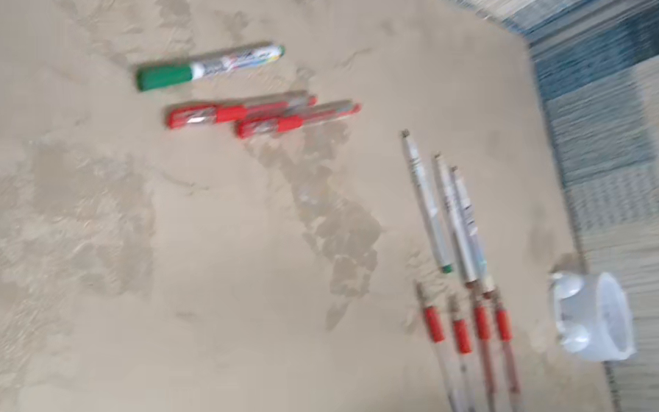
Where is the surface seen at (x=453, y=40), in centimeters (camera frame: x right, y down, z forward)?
(13.9, -18.5, 67.1)

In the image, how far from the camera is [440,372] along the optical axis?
0.47 meters

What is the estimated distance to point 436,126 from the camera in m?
0.58

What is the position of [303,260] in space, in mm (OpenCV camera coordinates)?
(-23, 39, 377)

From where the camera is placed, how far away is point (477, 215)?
0.60 meters

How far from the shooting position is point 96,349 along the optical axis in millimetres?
240

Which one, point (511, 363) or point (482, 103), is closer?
point (511, 363)

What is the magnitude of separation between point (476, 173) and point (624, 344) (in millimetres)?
300

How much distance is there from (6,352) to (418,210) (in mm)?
391

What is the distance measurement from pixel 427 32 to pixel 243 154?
0.35 m

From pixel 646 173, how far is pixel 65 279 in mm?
807

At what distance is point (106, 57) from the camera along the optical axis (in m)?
0.29

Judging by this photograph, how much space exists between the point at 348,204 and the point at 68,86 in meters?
0.24

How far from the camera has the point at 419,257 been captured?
49.6cm

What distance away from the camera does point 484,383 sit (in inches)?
20.66

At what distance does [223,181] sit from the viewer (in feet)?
1.11

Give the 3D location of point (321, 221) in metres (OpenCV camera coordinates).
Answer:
(-0.010, 0.012, 0.403)

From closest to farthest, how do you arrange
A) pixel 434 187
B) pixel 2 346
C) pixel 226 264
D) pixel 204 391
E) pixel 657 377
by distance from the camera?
pixel 2 346 → pixel 204 391 → pixel 226 264 → pixel 434 187 → pixel 657 377

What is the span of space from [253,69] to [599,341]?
547mm

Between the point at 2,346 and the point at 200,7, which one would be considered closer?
the point at 2,346

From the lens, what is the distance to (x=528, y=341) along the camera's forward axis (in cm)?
62.0

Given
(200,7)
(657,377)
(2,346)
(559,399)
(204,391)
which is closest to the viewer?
(2,346)

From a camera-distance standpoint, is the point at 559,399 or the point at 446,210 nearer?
the point at 446,210
